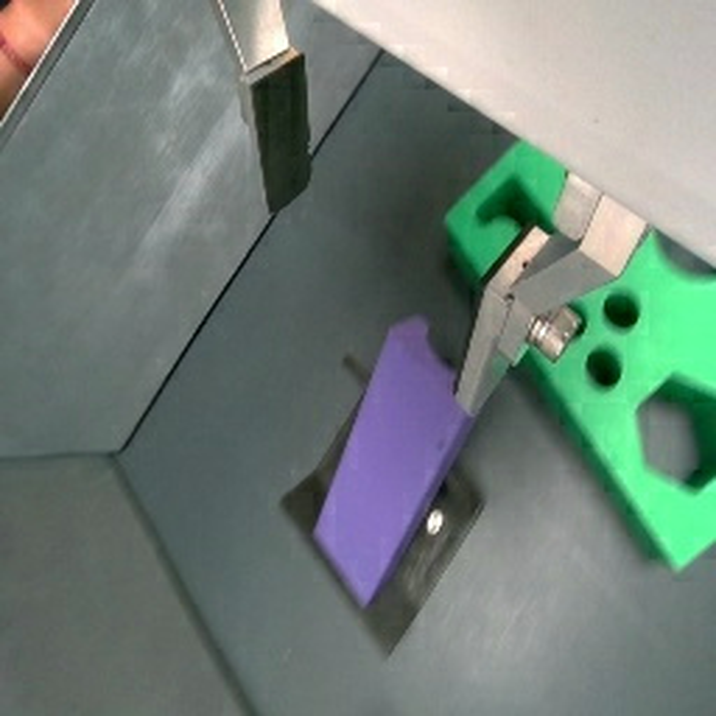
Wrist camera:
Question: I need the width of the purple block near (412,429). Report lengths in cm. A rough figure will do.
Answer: 6 cm

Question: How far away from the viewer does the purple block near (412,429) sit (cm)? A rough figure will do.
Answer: 26 cm

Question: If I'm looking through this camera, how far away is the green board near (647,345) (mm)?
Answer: 278 mm

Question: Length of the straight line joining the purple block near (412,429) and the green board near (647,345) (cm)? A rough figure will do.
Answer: 16 cm

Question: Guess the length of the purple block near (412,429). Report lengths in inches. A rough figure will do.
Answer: 6 in

